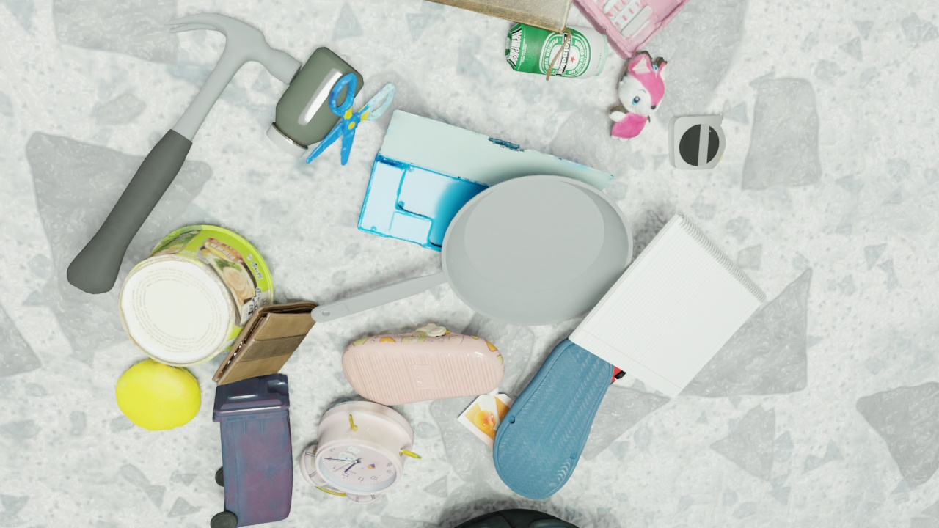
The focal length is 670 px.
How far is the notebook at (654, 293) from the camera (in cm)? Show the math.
Edge pixels: (718, 247), (612, 366)
Real size across the view ≈ 18.7 cm
Size in the image = √((718 - 612)² + (366 - 247)²) = 159 px
Depth = focal length × real size / size in the image = 670 × 18.7 / 159 = 78.8 cm
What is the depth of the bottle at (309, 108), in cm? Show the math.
Edge pixels: (344, 60), (283, 149)
Real size across the view ≈ 11.2 cm
Size in the image = √((344 - 283)² + (149 - 60)²) = 108 px
Depth = focal length × real size / size in the image = 670 × 11.2 / 108 = 69.5 cm
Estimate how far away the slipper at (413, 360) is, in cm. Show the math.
Edge pixels: (343, 373), (502, 356)
Real size across the view ≈ 18.5 cm
Size in the image = √((502 - 343)² + (373 - 356)²) = 160 px
Depth = focal length × real size / size in the image = 670 × 18.5 / 160 = 77.5 cm
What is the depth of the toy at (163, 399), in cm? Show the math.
Edge pixels: (115, 394), (201, 394)
Real size across the view ≈ 10.0 cm
Size in the image = 201 - 115 = 86 px
Depth = focal length × real size / size in the image = 670 × 10.0 / 86 = 77.9 cm
